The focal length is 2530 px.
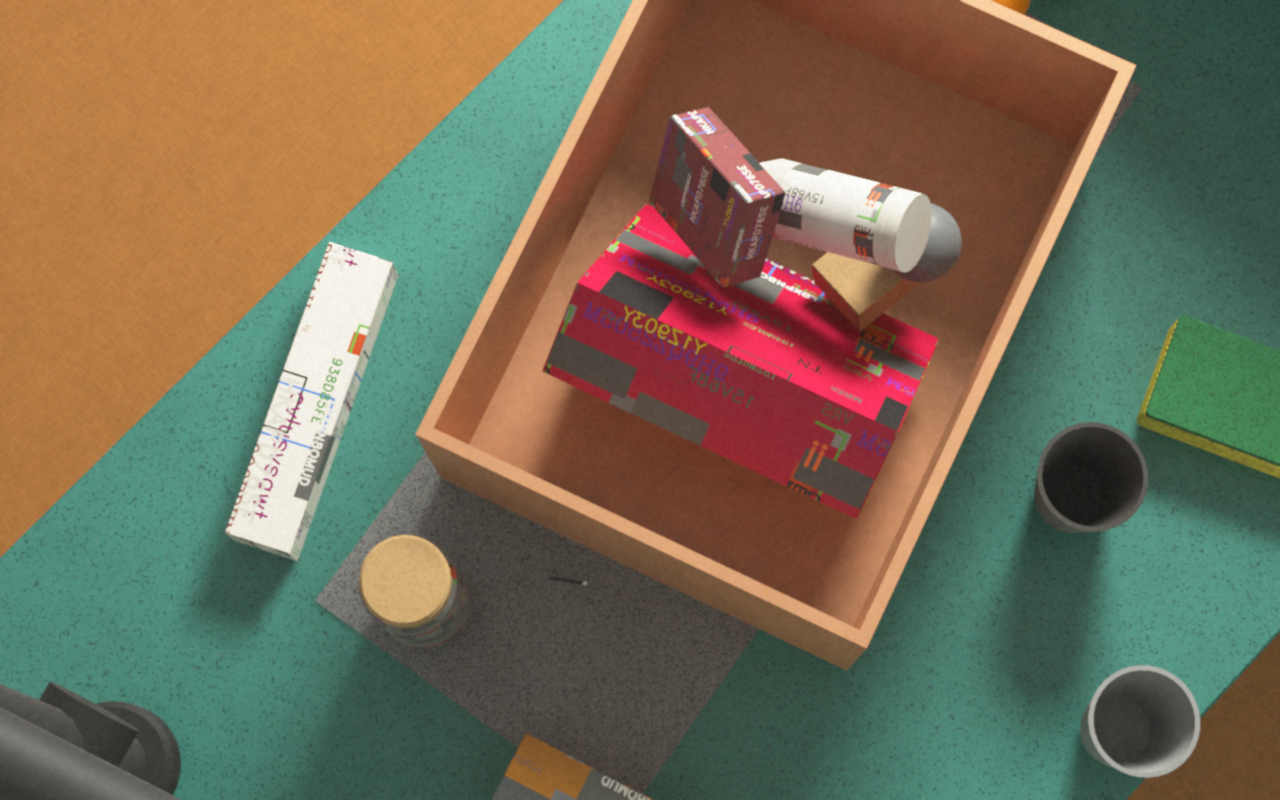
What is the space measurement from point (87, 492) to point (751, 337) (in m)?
0.471

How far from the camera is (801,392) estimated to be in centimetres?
153.2

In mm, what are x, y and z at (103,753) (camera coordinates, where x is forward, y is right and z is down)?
(1496, -317, 209)

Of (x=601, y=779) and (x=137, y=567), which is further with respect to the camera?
(x=137, y=567)

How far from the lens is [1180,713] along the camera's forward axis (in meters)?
1.598

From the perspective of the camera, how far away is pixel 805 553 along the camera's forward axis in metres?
1.685

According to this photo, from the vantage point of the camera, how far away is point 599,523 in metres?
1.531

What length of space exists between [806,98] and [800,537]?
304 mm

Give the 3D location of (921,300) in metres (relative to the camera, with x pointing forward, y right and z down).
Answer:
(1.716, 0.191, -0.067)

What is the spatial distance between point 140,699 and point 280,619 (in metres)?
0.106

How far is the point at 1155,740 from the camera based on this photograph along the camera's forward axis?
1.646m

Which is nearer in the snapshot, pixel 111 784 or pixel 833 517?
pixel 111 784

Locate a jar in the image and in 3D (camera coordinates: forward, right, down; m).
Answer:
[414, 591], at (1.543, -0.137, 0.117)

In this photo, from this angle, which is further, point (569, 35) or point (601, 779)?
point (569, 35)

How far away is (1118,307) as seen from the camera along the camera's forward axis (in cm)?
171.8

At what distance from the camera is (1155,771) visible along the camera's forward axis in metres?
1.566

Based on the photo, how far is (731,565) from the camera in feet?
5.525

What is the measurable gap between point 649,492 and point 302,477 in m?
0.230
